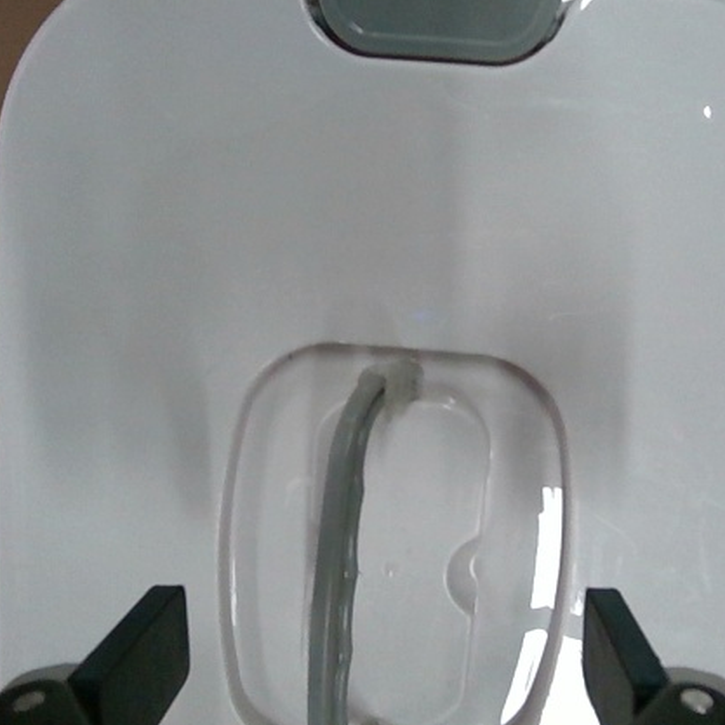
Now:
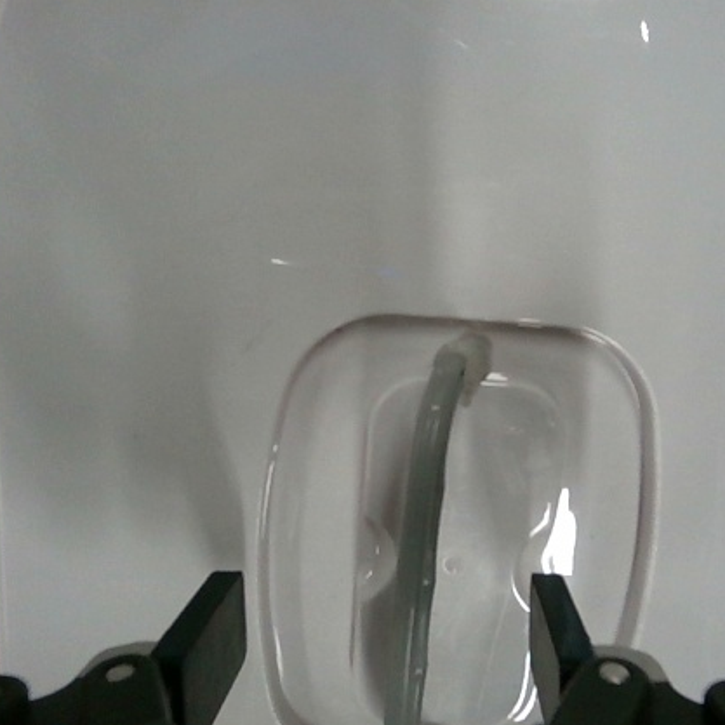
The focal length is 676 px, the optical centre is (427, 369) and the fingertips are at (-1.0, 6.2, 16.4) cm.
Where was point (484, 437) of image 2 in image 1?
[417, 451]
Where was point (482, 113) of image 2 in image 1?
[407, 171]
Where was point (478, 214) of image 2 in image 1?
[408, 256]
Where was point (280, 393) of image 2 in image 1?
[238, 413]
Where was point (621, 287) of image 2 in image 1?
[536, 321]
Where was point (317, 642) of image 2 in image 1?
[272, 640]
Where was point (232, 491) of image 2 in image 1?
[197, 499]
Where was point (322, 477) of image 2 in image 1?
[276, 487]
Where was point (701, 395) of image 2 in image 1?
[612, 419]
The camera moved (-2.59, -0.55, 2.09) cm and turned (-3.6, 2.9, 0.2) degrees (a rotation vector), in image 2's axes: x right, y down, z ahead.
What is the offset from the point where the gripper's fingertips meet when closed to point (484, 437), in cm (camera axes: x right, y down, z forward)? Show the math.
In image 1: (417, 451)
Lens distortion: small
With the camera's turn undone = (417, 451) rotated by (3.6, -2.9, -0.2) degrees = (383, 408)
Shift in x = 383 − 484 = -101 px
Pixels from centre = 383 − 427 = -44 px
Depth = (focal length × move right − pixels from centre × move ahead) / shift = (676 × (-2.59) − (-44) × 2.09) / (-101) = (-1750.84 − (-91.96)) / (-101) = -1658.88 / (-101) = 16.4 cm
Right of the camera = (x − centre x) × depth / focal length = (484 − 427) × 16.4 / 676 = 1.4 cm
Down from the camera = (y − centre y) × depth / focal length = (437 − 369) × 16.4 / 676 = 1.6 cm
Offset = (right, down, depth) − fingertips = (1.4, 1.6, 16.4) − (-1.0, 6.2, 16.4) = (2.4, -4.6, 0.0) cm
Would the fingertips close on that exact spot? no
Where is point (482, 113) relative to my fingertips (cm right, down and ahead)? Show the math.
In image 1: (407, 171)
Lens distortion: small
With the camera's turn undone = (407, 171) rotated by (3.6, -2.9, -0.2) degrees = (371, 123)
Shift in x = 371 − 482 = -111 px
Pixels from centre = 371 − 427 = -56 px
Depth = (focal length × move right − pixels from centre × move ahead) / shift = (676 × (-2.59) − (-56) × 2.09) / (-111) = (-1750.84 − (-117.04)) / (-111) = -1633.8 / (-111) = 14.7 cm
Right of the camera = (x − centre x) × depth / focal length = (482 − 427) × 14.7 / 676 = 1.2 cm
Down from the camera = (y − centre y) × depth / focal length = (113 − 369) × 14.7 / 676 = -5.6 cm
Offset = (right, down, depth) − fingertips = (1.2, -5.6, 14.7) − (-1.0, 6.2, 16.4) = (2.2, -11.8, -1.7) cm
Would the fingertips close on that exact spot? no
